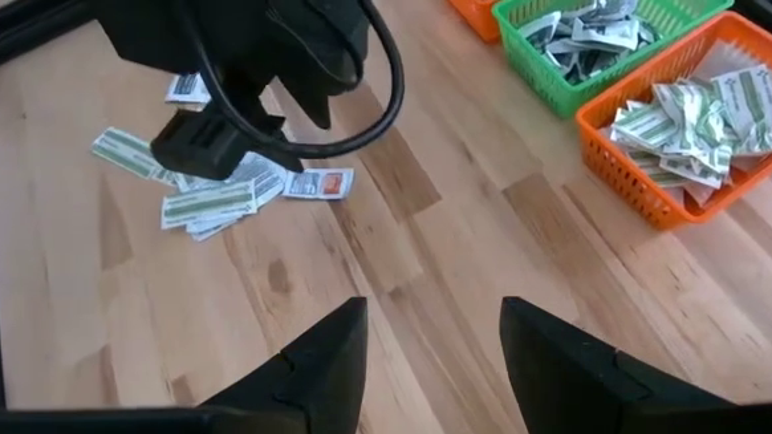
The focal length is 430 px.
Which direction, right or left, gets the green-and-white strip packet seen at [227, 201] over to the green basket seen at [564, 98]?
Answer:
Right.
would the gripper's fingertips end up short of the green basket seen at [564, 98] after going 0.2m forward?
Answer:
Yes.
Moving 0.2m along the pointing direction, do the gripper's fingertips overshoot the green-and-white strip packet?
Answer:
No.
